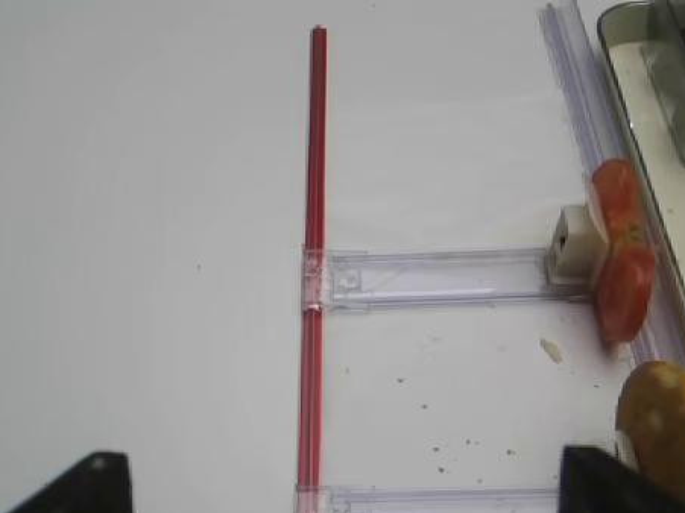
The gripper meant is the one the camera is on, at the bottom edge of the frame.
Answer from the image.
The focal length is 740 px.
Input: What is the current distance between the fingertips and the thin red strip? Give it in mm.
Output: 248 mm
